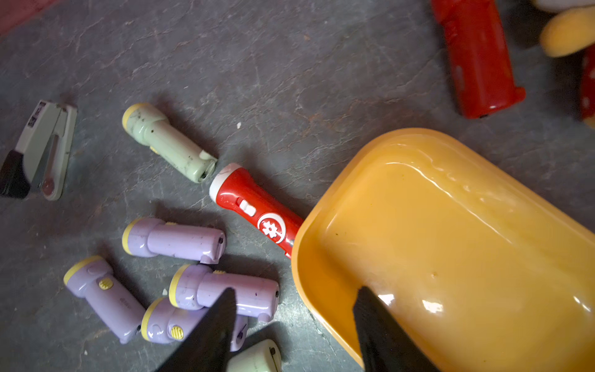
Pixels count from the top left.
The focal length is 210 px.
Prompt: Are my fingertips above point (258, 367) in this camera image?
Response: Yes

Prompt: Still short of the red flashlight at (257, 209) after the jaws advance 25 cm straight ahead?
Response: No

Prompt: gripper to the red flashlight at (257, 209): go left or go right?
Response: Left

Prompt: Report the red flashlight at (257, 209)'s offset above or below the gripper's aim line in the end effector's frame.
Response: Down by 3.3 cm

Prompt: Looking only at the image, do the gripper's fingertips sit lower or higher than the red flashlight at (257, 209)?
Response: Lower

